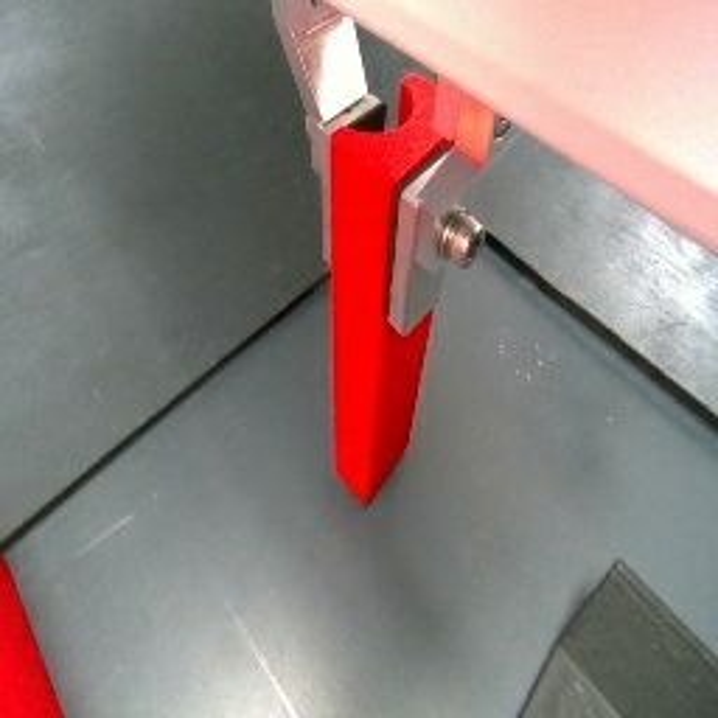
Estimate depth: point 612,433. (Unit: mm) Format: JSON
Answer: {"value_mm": 259}
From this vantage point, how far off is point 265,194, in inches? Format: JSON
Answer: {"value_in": 10.9}
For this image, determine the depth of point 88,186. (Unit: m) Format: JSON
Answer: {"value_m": 0.225}
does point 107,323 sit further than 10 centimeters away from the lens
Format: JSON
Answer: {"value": true}
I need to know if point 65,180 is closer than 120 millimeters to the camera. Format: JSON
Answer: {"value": false}
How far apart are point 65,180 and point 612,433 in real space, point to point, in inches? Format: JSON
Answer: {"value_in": 12.6}
